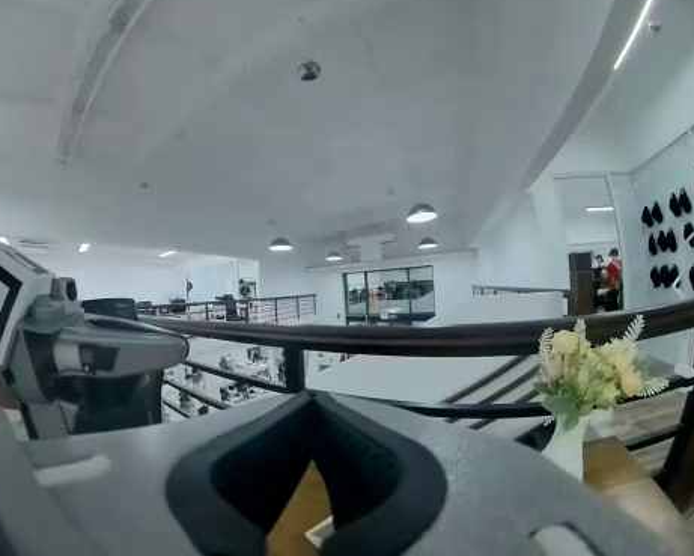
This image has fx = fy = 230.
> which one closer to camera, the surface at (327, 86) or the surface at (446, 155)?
surface at (327, 86)
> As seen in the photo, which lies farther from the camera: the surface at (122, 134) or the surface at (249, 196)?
surface at (249, 196)
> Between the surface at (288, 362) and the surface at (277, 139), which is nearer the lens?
surface at (288, 362)
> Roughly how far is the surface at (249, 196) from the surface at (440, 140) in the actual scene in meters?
3.4
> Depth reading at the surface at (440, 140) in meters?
3.1
